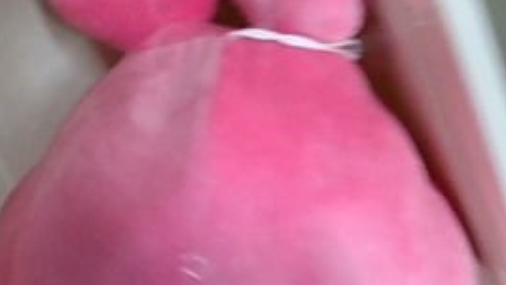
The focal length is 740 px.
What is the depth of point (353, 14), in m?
0.269
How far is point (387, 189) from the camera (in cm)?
23.1
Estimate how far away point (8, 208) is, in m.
0.233
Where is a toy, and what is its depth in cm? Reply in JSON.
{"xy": [249, 240], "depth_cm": 20.5}
